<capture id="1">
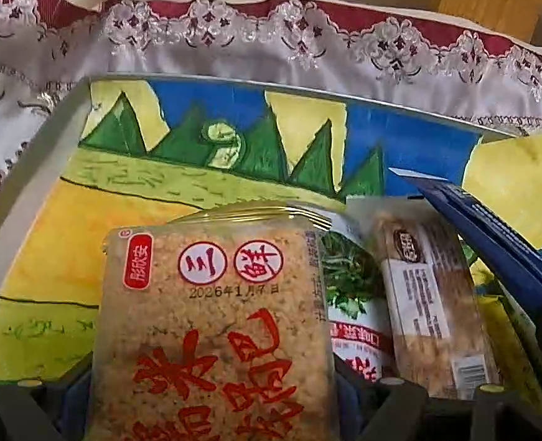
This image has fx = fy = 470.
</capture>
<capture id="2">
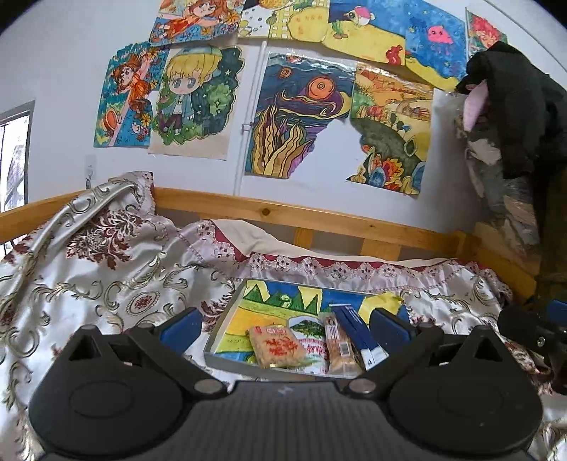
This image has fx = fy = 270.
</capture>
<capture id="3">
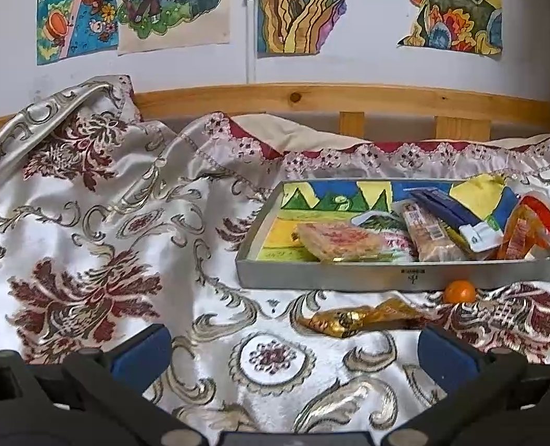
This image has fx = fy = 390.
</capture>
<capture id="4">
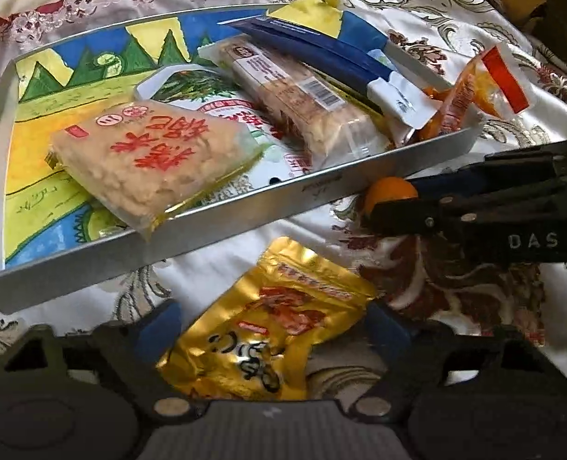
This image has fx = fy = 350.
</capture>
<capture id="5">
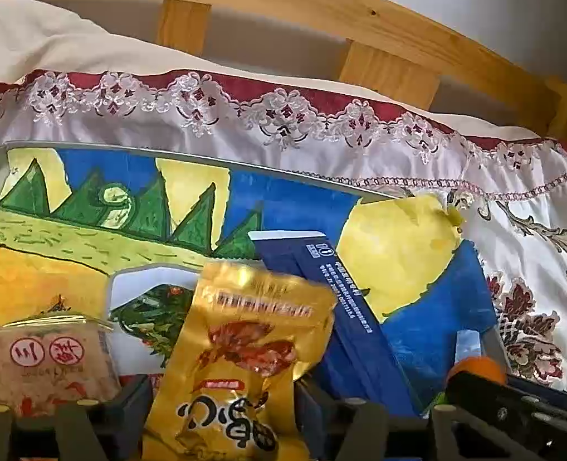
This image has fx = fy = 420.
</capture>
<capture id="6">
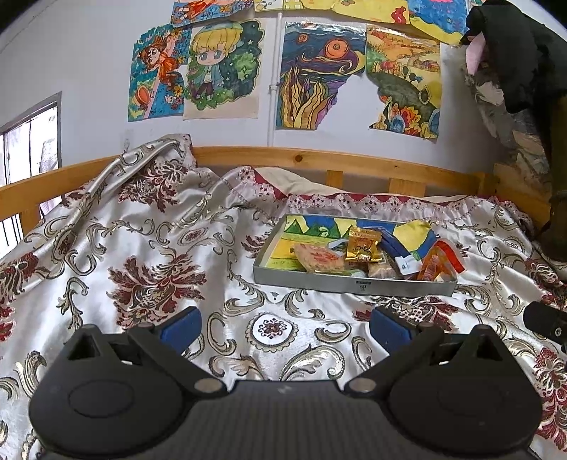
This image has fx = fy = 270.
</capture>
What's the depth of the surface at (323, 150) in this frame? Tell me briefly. The surface at (323, 150) sits about 717 mm away.
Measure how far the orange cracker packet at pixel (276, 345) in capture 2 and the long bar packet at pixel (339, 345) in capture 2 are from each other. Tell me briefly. Straight line: 100 mm.
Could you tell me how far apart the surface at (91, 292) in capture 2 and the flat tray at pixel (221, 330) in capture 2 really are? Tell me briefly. ~250 mm
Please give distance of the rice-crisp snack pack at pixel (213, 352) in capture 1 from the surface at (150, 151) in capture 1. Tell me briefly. The distance is about 186 mm.
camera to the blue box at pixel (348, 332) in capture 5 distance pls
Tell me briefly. I'd say 178 mm.
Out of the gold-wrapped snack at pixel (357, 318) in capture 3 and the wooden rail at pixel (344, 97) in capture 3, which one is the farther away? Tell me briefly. The wooden rail, I'd say.
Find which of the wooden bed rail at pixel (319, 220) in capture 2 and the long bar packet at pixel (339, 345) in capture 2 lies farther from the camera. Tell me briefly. I'd go with the wooden bed rail.
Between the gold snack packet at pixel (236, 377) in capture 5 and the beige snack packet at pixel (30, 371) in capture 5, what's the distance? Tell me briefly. My estimate is 90 mm.
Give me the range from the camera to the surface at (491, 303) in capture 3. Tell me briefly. I'd estimate 295 mm.
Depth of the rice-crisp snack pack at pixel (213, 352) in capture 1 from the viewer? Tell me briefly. I'd say 123 mm.
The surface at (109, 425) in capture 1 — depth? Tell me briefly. It's about 110 mm away.
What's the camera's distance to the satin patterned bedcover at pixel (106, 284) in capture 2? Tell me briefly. Roughly 404 mm.
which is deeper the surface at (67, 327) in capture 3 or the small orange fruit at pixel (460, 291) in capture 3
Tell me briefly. The farther one is the small orange fruit at pixel (460, 291) in capture 3.
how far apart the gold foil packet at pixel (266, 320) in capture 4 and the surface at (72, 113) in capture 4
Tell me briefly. About 223 mm, straight-line.
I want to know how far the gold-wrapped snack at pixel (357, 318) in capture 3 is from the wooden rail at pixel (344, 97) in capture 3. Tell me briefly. 490 mm
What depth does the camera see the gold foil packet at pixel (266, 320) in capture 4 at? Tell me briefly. Estimated at 142 mm.
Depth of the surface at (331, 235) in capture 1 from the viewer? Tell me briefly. About 225 mm.
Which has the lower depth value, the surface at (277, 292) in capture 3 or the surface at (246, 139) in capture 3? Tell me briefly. The surface at (277, 292) in capture 3 is closest.
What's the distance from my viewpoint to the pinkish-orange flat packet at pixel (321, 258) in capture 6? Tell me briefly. 439 mm or so.
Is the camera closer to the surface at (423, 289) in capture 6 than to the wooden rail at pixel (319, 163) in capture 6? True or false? True
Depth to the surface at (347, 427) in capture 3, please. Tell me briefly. Close to 213 mm.
